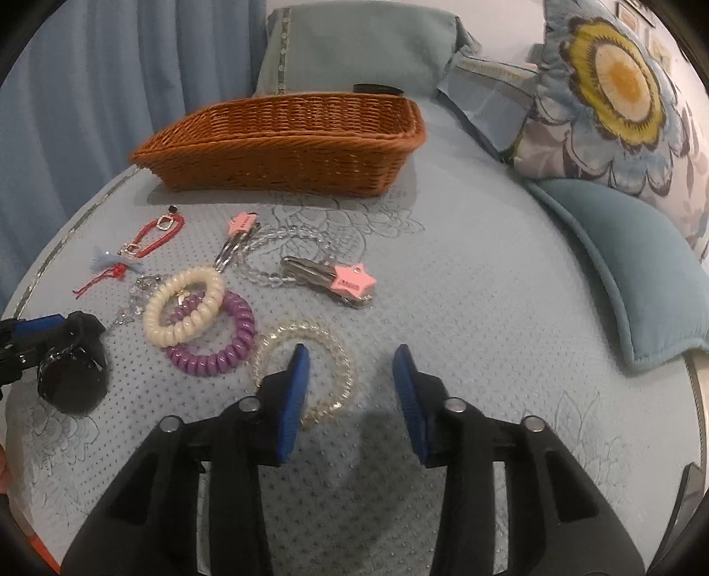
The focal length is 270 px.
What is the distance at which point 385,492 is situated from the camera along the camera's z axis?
0.088 meters

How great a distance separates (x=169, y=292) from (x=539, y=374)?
0.225 m

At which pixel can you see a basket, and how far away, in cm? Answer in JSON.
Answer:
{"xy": [284, 146], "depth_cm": 16.5}

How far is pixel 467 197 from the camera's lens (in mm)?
248

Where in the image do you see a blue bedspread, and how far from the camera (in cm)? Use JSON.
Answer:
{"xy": [488, 284], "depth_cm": 17.0}

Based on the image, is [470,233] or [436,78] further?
[436,78]

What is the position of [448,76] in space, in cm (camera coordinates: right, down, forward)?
(35.5, -78.5, 74.5)

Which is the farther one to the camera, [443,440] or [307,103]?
[307,103]

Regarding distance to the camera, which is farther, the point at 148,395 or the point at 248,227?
the point at 248,227

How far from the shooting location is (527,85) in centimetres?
30.2

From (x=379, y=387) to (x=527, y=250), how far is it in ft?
0.608

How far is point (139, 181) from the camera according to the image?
28.7 cm

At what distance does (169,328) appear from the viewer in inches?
4.36

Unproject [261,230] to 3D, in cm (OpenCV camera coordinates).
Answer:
(-6.8, -4.3, 19.2)

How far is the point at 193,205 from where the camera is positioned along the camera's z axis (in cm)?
22.0

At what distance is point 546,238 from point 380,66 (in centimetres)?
98.6

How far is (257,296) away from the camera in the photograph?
151 millimetres

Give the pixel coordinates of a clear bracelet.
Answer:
(341,355)

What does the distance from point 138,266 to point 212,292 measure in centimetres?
10.7

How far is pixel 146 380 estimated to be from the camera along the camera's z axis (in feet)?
0.364
